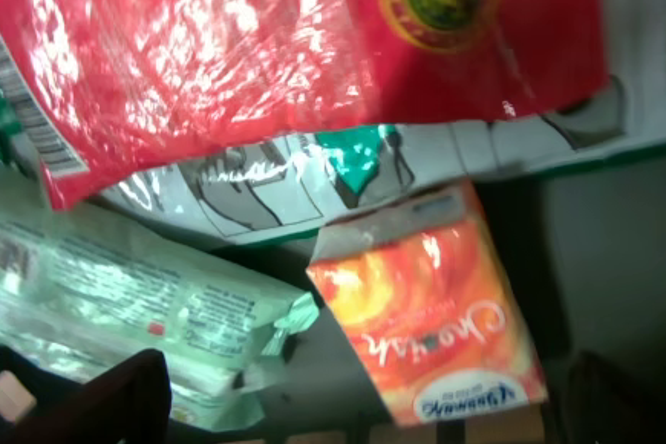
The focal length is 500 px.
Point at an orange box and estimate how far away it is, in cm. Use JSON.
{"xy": [408, 273], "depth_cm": 13.6}
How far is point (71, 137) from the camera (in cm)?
13.2
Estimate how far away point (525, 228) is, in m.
0.152
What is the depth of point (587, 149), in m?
0.136
